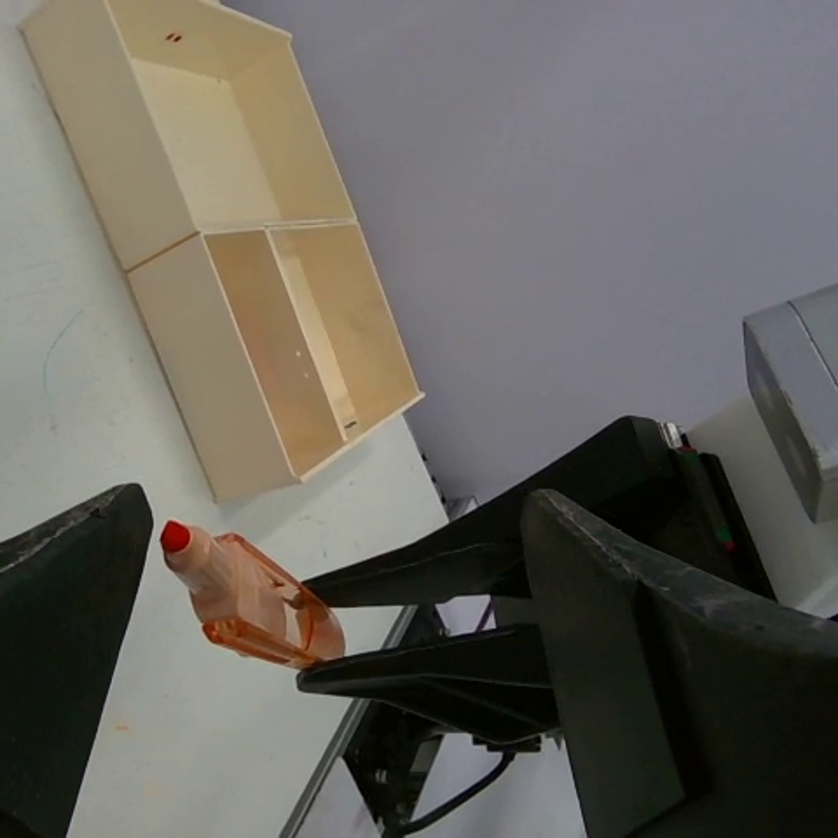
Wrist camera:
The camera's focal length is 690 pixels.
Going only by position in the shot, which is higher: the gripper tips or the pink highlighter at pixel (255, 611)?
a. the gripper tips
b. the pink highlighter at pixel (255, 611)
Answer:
a
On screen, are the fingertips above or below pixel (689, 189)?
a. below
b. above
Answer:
a
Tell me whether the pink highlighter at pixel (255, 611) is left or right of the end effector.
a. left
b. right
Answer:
a
